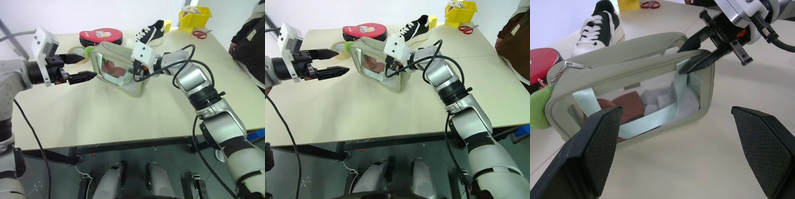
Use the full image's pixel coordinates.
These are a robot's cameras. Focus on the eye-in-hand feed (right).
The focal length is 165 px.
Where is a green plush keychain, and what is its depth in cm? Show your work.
Position in the image: (539, 108)
Edges: (539, 129), (542, 88)
Span in the image = √((542 - 539)² + (129 - 88)²) = 41 px
Real span ≈ 5.8 cm
Distance from the camera = focal length × real span / span in the image = 165 × 5.8 / 41 = 23.3 cm
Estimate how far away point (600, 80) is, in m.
0.20
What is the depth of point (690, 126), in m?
0.31
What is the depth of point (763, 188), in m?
0.07
